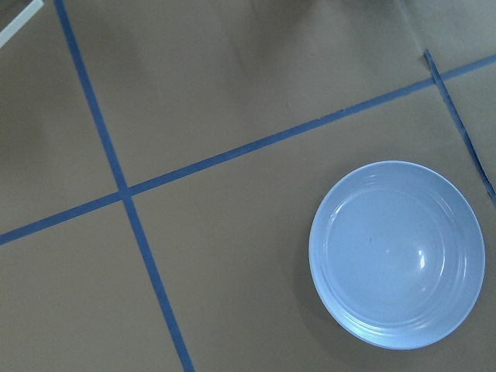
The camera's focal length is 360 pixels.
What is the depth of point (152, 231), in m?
0.386
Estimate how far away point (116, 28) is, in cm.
41.5
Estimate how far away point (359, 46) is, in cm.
44.9
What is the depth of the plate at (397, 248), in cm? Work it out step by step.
Physical size ~ 20.2 cm
Edge pixels: (397, 161), (397, 349)
Size in pixels = 349 - 161 = 188 px
Distance from the camera = focal length * physical size / size in pixels = 360 * 20.2 / 188 = 38.7 cm
